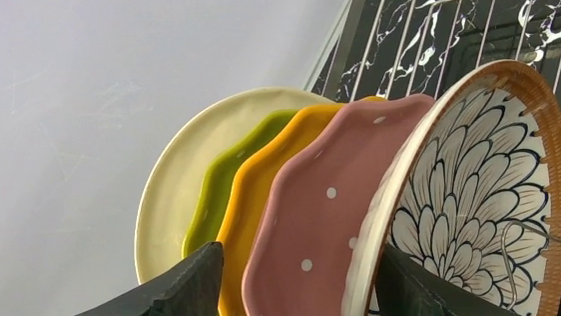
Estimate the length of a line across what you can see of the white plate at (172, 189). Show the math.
Real span ≈ 13.6 cm
Opposite edges: (135, 241), (282, 88)
Span in the image = √((282 - 135)² + (241 - 88)²) = 212 px
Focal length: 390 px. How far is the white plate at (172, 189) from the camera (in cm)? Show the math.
Depth = focal length · real span / span in the image = 390 · 13.6 / 212 = 25.0 cm
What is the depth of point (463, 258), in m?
0.209
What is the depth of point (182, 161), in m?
0.237
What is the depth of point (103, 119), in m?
0.451
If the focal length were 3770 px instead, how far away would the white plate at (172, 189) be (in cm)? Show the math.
Depth = focal length · real span / span in the image = 3770 · 13.6 / 212 = 241.8 cm
